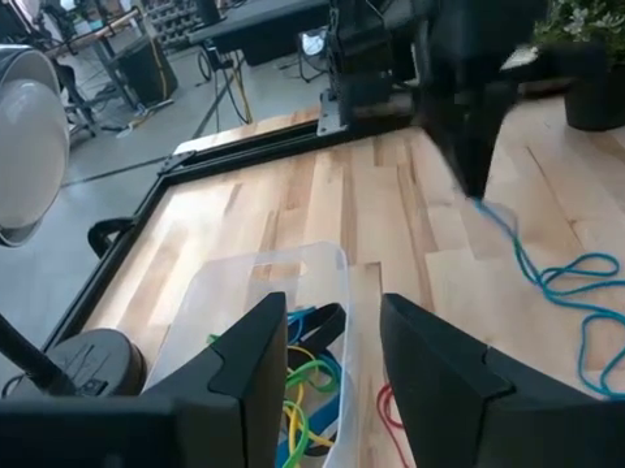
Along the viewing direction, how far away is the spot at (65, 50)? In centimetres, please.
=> Depth: 384.4 centimetres.
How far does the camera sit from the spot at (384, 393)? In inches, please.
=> Its depth is about 12.6 inches.
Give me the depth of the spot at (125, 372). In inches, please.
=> The depth is 14.8 inches.
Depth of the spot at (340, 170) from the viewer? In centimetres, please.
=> Somewhere near 59.5 centimetres.
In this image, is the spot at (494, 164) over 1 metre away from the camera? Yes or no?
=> No
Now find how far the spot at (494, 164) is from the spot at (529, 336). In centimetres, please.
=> Estimated: 24.2 centimetres.
